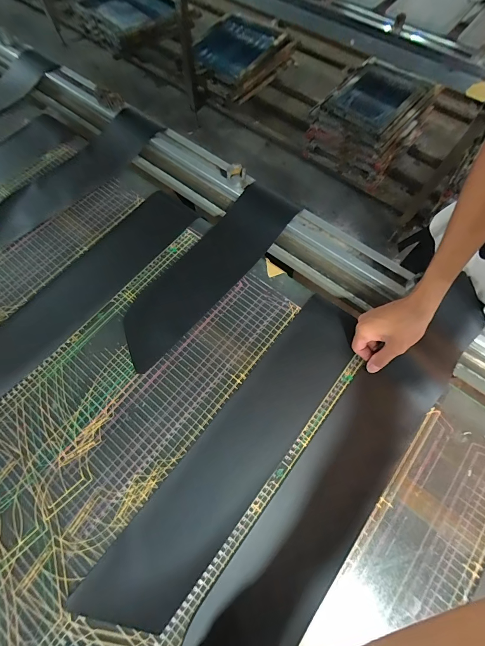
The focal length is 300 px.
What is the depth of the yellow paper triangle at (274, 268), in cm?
56.3
